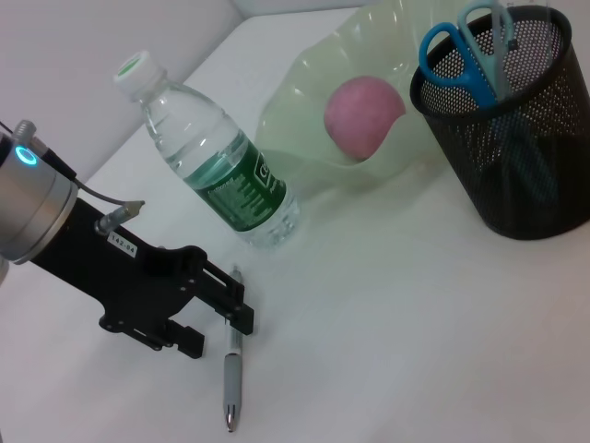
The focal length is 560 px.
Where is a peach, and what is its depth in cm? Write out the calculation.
Pixel: (361, 116)
Edges: (336, 145), (386, 81)
Span in pixels = sqrt((386 - 336)^2 + (145 - 81)^2) = 81 px
Real span: about 6.3 cm
Depth = focal length * real span / span in pixels = 560 * 6.3 / 81 = 43.6 cm
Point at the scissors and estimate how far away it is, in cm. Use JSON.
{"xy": [458, 57], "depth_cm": 32.1}
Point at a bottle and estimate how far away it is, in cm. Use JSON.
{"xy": [210, 160], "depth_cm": 40.7}
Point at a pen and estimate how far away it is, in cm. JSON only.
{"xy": [231, 370], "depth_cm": 38.8}
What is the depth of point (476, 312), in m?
0.319
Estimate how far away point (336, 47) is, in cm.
52.7
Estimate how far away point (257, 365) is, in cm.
38.8
